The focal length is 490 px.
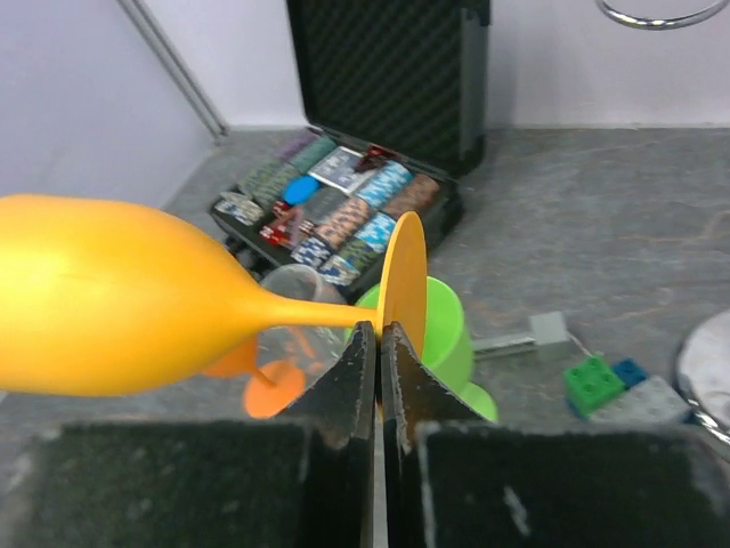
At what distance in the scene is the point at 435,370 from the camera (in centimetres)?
30.9

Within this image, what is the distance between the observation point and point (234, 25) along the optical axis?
821 millimetres

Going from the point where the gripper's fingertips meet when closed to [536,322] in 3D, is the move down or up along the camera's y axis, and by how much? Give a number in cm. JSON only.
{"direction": "down", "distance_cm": 2.8}

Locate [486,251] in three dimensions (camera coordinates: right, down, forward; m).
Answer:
(0.141, -0.026, 0.564)

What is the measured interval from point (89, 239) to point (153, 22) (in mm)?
888

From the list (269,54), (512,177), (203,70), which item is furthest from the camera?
(203,70)

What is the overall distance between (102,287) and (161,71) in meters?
0.91

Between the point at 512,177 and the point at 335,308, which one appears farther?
the point at 512,177

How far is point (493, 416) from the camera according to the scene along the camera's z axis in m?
0.44

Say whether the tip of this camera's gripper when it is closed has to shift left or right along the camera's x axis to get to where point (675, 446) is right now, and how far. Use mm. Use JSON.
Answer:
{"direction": "right", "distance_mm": 17}

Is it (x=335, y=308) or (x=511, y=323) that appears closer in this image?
(x=335, y=308)

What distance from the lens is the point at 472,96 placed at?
52.4 cm

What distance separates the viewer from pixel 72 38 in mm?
808

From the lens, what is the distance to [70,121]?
0.82 metres

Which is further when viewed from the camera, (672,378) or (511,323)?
(511,323)

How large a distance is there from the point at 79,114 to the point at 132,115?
9.4 cm

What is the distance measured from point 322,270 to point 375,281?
2.41 inches

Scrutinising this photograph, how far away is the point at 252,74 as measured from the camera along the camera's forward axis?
890 millimetres

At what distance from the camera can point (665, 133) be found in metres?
0.57

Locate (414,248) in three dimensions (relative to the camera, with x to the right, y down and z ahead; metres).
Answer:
(0.017, -0.009, 0.169)

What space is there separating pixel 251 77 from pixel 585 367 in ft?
2.52

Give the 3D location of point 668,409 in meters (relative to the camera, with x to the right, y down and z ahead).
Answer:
(0.228, 0.101, 0.357)

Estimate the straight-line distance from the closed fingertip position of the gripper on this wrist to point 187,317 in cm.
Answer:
6.8

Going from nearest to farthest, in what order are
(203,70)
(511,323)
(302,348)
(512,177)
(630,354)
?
(302,348)
(630,354)
(511,323)
(512,177)
(203,70)

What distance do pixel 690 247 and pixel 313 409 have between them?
513 millimetres

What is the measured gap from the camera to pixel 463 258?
57.0cm

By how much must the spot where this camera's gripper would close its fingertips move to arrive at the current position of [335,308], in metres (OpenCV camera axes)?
(-0.014, -0.005, 0.019)
